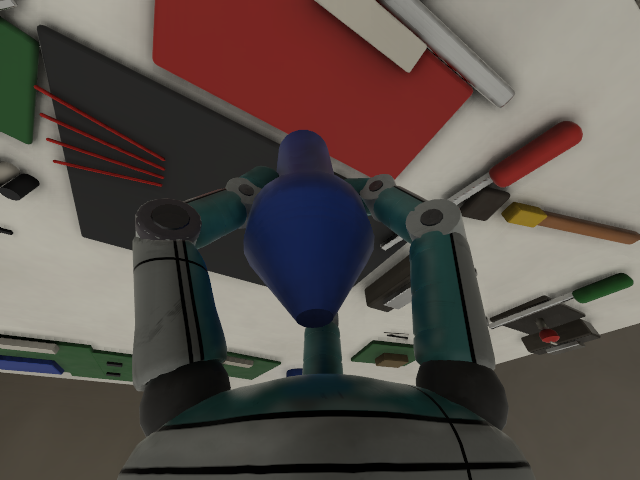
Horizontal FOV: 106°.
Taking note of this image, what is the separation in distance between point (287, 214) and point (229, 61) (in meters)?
0.23

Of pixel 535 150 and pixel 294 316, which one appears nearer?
pixel 294 316

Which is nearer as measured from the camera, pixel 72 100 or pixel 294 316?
pixel 294 316

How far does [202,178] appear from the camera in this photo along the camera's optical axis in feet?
1.04

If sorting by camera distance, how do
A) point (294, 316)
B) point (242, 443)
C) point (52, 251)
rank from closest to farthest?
point (242, 443) → point (294, 316) → point (52, 251)

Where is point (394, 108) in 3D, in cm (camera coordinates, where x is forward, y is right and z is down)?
(24.9, 7.6, -13.5)

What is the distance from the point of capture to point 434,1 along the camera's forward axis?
0.20 meters

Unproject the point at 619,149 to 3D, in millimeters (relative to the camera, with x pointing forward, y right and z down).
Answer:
(303, 374, -113)

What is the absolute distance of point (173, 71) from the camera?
0.735 ft

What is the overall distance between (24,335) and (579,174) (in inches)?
51.80

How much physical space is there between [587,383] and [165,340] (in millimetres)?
2172

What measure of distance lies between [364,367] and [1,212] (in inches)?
41.25

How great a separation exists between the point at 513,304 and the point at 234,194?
2.432 feet

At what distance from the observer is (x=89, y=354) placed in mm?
789

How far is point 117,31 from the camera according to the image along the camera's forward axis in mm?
217

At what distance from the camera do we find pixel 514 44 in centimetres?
22.6

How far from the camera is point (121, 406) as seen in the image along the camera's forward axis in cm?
123.3

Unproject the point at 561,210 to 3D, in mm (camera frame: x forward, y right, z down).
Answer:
(376, 373, -46)

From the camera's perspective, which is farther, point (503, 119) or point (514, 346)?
point (514, 346)

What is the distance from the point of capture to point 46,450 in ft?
3.43

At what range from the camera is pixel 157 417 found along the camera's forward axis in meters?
0.04

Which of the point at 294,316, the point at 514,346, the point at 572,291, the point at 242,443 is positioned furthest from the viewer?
the point at 514,346

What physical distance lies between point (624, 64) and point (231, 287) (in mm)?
632
